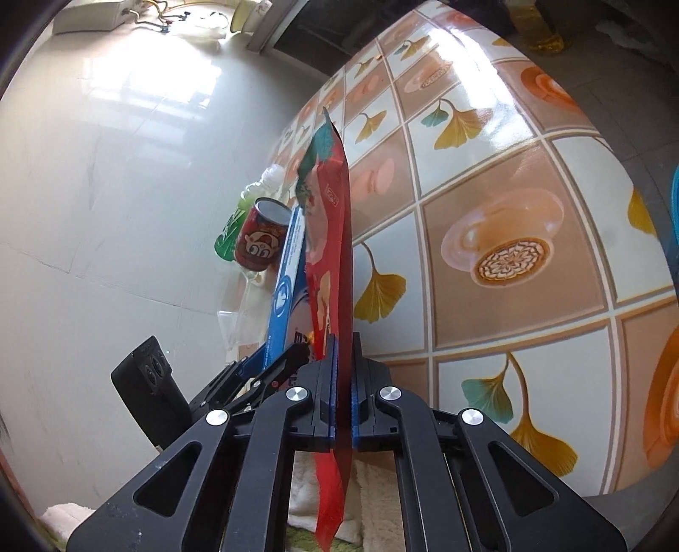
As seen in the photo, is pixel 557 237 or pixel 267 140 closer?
pixel 557 237

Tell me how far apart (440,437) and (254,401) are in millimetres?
133

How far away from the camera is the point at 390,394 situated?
7.8 centimetres

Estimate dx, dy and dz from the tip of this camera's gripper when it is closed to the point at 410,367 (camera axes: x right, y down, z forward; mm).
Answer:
(35, 12, 9)

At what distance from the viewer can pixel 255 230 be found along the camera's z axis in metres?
0.311

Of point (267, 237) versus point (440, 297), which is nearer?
point (440, 297)

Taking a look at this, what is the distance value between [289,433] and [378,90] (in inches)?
13.51

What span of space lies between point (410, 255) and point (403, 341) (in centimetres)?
5.3

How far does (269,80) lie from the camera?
2.512 ft

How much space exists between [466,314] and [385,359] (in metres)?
0.060

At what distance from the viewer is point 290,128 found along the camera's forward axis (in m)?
0.579

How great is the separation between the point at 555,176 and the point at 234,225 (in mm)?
486

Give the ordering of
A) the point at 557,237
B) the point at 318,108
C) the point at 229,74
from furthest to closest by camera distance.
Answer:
1. the point at 229,74
2. the point at 318,108
3. the point at 557,237

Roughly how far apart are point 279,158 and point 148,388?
55.5 centimetres

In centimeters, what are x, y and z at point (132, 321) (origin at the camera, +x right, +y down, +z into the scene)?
(-44.4, 8.5, 40.0)

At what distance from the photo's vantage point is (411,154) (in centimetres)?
18.3

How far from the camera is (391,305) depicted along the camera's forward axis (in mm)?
164

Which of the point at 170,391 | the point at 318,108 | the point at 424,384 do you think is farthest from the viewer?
the point at 318,108

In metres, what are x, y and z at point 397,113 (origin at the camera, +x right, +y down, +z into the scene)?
(0.049, -0.162, 0.214)

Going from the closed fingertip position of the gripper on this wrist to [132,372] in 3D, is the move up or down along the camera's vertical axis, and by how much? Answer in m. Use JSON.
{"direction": "down", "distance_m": 0.026}

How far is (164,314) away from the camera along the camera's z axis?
1.473ft

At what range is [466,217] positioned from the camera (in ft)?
0.433

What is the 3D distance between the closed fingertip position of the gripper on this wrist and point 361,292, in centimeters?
6.9

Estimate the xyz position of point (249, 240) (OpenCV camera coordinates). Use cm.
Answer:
(-12.5, -5.1, 31.9)

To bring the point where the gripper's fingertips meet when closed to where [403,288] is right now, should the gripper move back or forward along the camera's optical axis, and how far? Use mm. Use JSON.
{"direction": "forward", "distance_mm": 29}

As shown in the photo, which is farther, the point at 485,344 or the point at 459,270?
the point at 459,270

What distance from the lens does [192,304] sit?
0.493 meters
